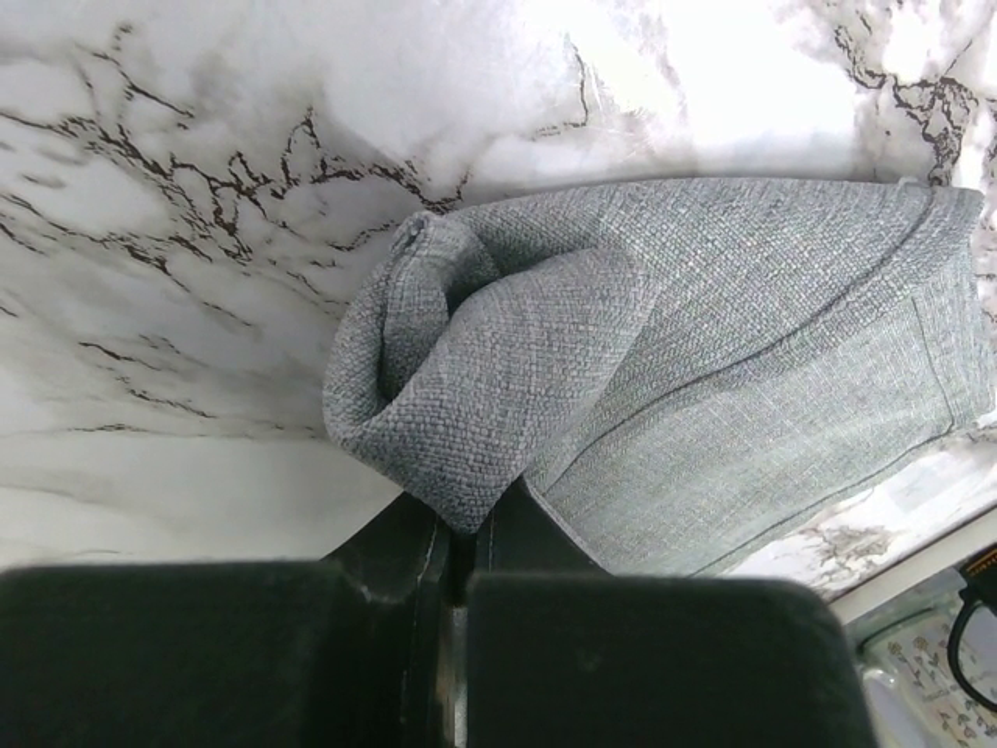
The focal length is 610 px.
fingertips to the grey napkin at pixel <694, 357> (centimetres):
5.9
